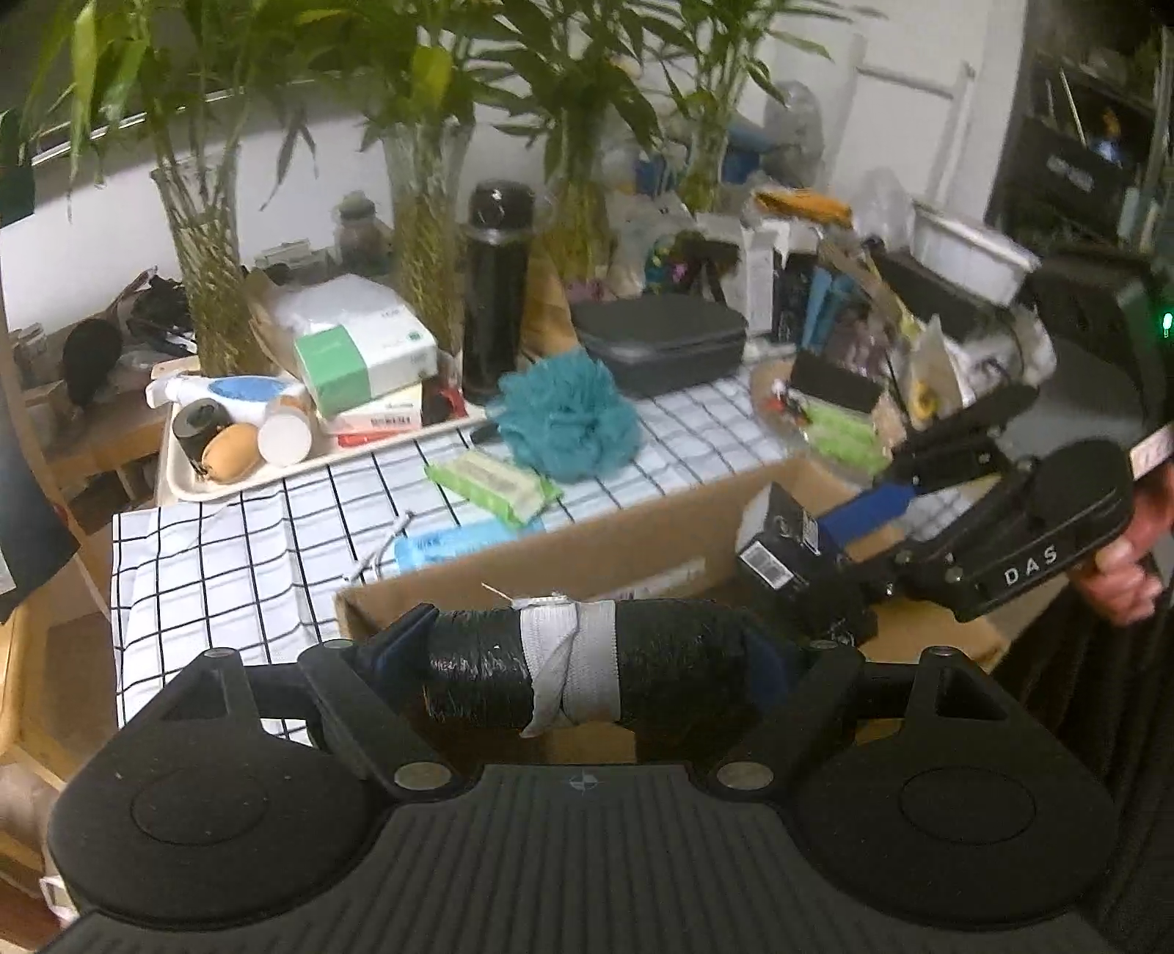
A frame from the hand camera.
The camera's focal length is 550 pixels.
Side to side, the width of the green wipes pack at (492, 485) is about 5.1cm.
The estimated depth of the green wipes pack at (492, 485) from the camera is 46.0cm.
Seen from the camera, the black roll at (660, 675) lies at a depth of 11.9cm.
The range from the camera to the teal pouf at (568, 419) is 46.5cm.
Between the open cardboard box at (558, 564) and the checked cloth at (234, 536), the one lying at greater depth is the checked cloth.
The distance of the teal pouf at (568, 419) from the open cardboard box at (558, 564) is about 24.0cm.
